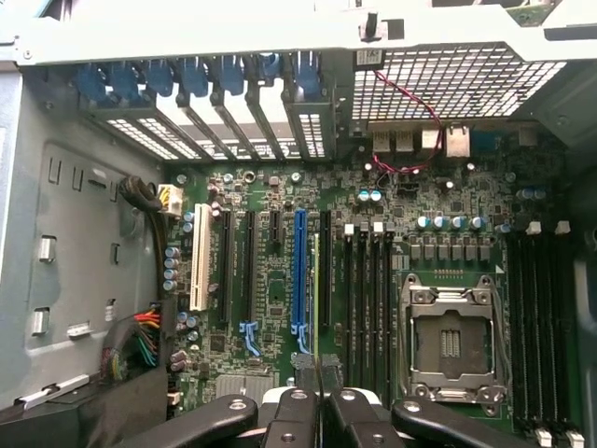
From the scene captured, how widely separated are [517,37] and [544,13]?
12.4 cm

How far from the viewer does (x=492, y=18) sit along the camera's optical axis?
5.96 inches

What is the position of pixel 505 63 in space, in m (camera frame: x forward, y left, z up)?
(0.191, -0.109, 0.087)

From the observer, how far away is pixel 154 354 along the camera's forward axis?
0.904 feet

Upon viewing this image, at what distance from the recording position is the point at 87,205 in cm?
22.6

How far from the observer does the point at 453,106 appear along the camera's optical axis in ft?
0.795

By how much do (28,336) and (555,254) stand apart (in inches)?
13.53

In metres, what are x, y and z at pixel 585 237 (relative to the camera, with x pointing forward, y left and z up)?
(0.260, -0.206, -0.007)

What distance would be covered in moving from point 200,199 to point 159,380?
0.145 metres

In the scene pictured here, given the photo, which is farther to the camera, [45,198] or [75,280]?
[75,280]

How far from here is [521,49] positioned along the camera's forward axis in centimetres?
16.0

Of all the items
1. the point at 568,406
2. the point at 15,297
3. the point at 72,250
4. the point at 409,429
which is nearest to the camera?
the point at 409,429

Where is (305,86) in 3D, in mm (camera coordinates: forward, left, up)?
(194, -4, 75)

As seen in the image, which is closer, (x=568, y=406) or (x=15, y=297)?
(x=15, y=297)

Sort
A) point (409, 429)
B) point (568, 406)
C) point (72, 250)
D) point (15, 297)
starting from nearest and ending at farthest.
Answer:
point (409, 429) → point (15, 297) → point (72, 250) → point (568, 406)

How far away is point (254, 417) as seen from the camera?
99 mm

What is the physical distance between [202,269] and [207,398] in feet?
0.339

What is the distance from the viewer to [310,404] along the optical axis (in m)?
0.106

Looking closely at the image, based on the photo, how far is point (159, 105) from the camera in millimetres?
211

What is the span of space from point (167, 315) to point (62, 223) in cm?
11.1

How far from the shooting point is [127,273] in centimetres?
27.0

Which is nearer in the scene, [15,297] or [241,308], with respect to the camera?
[15,297]

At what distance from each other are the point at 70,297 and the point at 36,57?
0.420 feet
